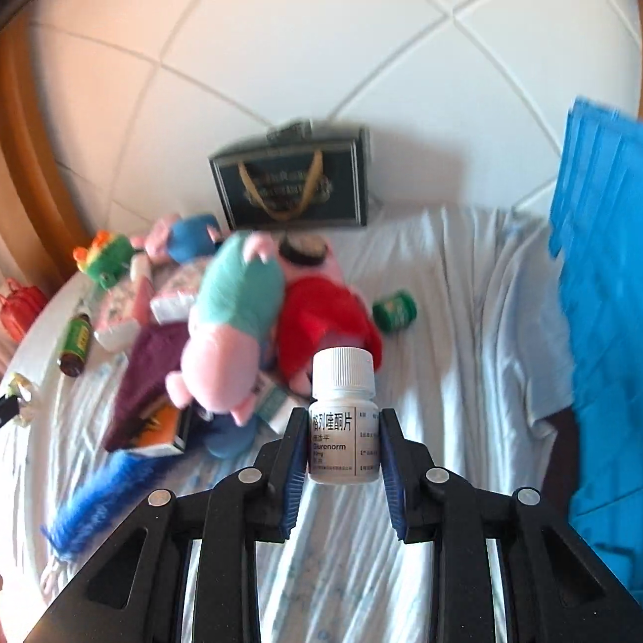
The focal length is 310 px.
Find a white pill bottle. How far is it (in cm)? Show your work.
Pixel: (345, 396)
Edges: (310, 415), (378, 415)
Size in pixels = 378 − 310 = 68 px
Actual size ≈ 2.6 cm
Depth = focal length × actual size ÷ size in pixels = 310 × 2.6 ÷ 68 = 11.9 cm
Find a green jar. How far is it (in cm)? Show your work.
Pixel: (394, 309)
Edges: (388, 295), (402, 329)
Size in pixels = √((402 − 388)² + (329 − 295)²) = 37 px
Actual size ≈ 4.4 cm
Depth = focal length × actual size ÷ size in pixels = 310 × 4.4 ÷ 37 = 36.9 cm
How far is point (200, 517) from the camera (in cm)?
6.3
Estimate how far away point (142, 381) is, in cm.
29.1
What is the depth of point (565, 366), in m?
0.319
